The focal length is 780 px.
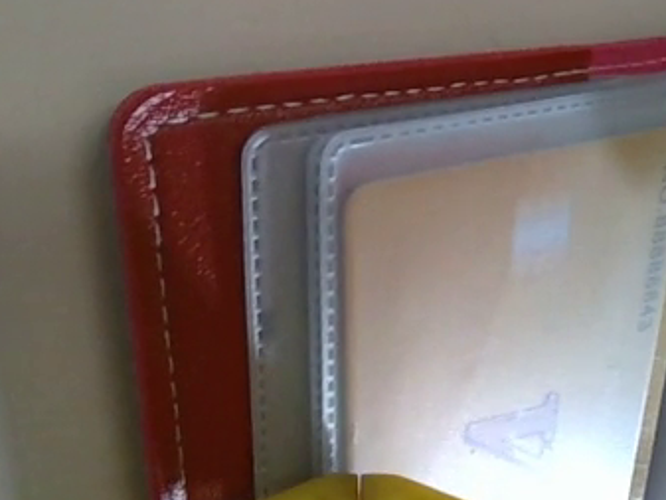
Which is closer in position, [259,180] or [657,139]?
[259,180]

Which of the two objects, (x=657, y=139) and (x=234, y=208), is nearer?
(x=234, y=208)

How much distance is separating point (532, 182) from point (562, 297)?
18 millimetres

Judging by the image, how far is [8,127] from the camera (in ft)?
0.23

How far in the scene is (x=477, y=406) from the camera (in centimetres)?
9.9

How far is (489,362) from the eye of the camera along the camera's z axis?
3.83 inches

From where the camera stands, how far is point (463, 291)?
91 mm

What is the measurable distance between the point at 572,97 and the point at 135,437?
6.4cm

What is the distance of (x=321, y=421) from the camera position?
90 millimetres

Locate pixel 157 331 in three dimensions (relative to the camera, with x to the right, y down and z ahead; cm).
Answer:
(-1.8, 0.8, 8.1)

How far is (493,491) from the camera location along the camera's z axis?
0.354 ft

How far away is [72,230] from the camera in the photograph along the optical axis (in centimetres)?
7.7

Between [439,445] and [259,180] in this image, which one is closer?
[259,180]

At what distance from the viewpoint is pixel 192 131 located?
2.97 inches

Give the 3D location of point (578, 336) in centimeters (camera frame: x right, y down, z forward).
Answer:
(3.3, 1.2, 10.4)

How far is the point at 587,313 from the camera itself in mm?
103

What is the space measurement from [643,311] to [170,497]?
0.225ft

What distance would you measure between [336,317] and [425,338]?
0.01 m

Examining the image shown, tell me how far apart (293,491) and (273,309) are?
2.0 cm

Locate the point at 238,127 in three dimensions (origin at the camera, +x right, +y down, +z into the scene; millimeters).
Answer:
(-9, -12, 77)
